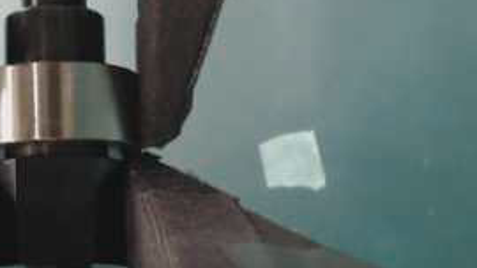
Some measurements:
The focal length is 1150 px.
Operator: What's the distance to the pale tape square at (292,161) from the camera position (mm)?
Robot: 222
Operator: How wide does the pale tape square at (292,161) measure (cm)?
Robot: 1.2
